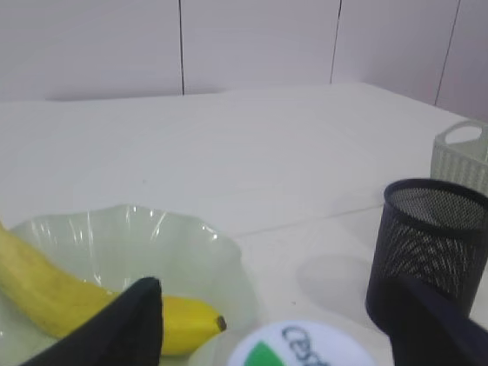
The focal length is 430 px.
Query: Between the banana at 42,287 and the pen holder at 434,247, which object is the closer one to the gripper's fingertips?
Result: pen holder
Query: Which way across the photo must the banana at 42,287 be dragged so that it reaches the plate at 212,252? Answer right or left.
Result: right
